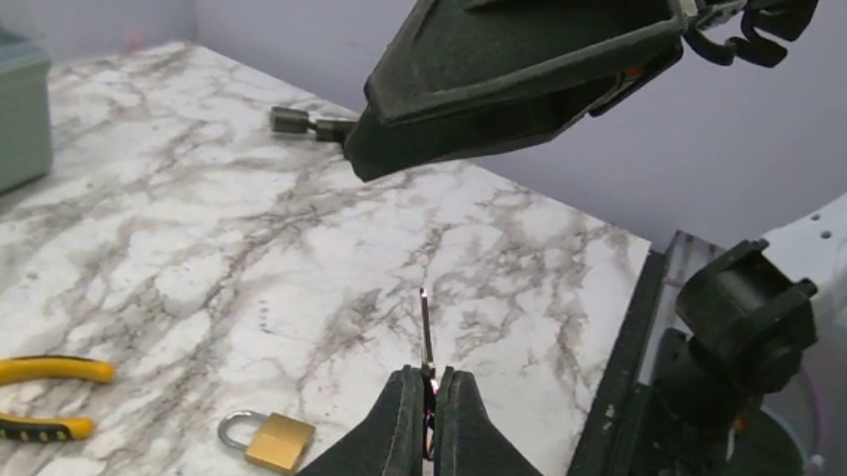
Let me know whether the padlock seen at column 281, row 439 exceeds 2.1 cm in width.
A. No
B. Yes
B
